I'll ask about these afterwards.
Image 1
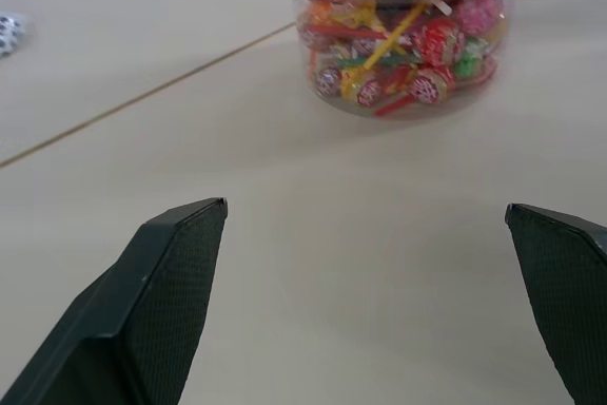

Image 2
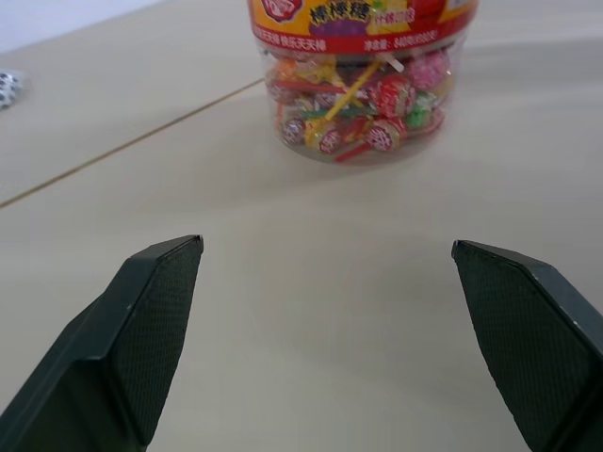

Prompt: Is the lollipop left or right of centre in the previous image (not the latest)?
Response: Right.

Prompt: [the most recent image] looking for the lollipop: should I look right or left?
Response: Right.

